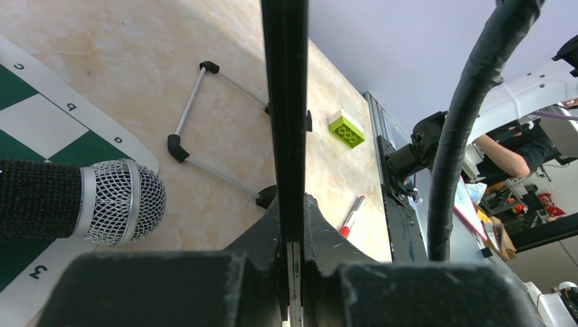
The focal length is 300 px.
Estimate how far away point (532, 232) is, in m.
3.560
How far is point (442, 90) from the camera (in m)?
0.855
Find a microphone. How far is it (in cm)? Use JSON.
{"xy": [99, 202], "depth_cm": 15.1}
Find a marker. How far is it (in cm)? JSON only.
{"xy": [352, 217], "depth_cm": 41.1}
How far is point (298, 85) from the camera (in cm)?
5.6
